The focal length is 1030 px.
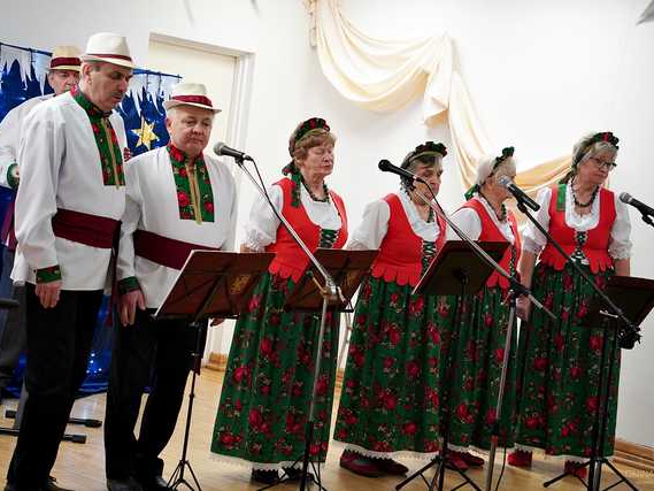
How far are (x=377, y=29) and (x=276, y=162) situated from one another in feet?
4.40

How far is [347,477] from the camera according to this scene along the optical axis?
5195 mm

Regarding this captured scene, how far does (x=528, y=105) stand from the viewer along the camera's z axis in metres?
7.25

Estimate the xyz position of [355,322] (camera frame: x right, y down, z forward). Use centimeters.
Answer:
(15, 39, 526)

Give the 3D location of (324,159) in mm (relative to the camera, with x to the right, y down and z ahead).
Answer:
(-11, -407, 4871)

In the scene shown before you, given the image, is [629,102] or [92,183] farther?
[629,102]

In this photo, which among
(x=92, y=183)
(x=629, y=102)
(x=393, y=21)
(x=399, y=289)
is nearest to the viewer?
(x=92, y=183)

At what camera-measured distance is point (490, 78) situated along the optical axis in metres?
7.49

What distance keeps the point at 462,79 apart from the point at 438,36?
39cm

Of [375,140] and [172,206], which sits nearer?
[172,206]

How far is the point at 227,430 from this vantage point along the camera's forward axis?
15.6ft

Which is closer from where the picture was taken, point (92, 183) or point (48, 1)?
point (92, 183)

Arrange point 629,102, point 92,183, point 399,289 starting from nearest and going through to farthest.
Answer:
1. point 92,183
2. point 399,289
3. point 629,102

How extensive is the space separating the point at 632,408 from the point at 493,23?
9.59 feet

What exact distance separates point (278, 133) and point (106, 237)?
468 centimetres

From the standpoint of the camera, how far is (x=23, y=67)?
638cm

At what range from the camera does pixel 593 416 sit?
18.8ft

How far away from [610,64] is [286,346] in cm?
332

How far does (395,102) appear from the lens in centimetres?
801

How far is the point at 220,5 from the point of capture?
793 cm

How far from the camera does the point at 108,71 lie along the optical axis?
372 cm

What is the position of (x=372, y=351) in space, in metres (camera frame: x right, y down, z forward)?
(0.23, 0.54, 5.26)

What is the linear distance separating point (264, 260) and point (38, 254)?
0.84 meters
